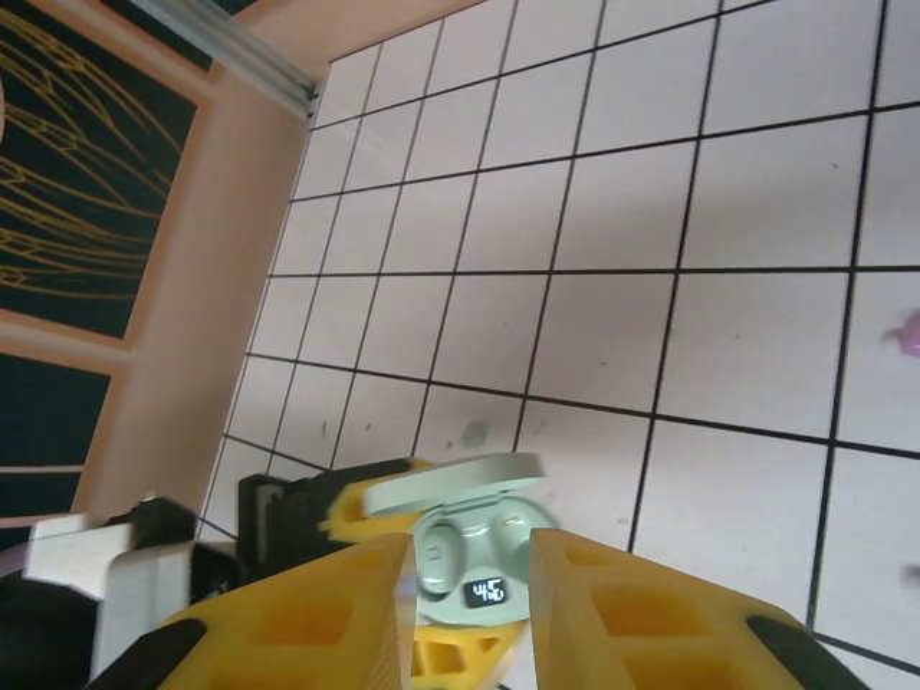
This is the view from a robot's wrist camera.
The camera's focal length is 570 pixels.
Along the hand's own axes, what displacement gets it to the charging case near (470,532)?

Right: 0.1cm / down: 6.8cm / forward: 7.6cm.

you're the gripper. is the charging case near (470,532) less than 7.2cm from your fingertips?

No.

